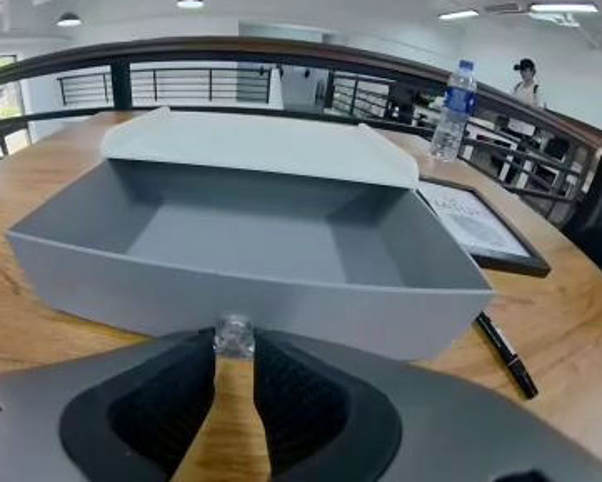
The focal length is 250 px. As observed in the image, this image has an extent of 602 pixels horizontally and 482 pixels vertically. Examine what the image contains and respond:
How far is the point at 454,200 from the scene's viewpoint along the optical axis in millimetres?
357

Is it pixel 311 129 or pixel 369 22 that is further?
pixel 369 22

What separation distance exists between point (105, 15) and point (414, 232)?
6.466 m

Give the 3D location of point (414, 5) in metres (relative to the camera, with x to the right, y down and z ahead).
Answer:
(2.588, -4.534, 3.810)

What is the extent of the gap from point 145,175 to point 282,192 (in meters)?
0.129

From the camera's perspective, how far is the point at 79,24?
272.4 cm

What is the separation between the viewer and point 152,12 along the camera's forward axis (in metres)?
3.206

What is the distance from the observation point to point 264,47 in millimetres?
624

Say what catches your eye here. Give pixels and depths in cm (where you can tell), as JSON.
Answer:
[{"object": "clear water bottle", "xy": [456, 114]}, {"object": "grey drawer", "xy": [239, 286], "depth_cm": 10.8}, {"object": "small clear knob", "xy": [234, 332]}]

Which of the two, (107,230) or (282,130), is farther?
(282,130)

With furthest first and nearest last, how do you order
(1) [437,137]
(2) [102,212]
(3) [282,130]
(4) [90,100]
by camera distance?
(4) [90,100]
(1) [437,137]
(3) [282,130]
(2) [102,212]

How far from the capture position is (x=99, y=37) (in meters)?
3.112

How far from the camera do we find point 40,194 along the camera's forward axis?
7.50 inches

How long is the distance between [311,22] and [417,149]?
5.304 meters

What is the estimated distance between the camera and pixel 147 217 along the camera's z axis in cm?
19.2

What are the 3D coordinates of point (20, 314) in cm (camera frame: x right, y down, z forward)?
(-17.1, 5.5, 9.7)

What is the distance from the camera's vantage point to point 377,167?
202 mm

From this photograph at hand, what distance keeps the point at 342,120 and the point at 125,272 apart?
86.8cm
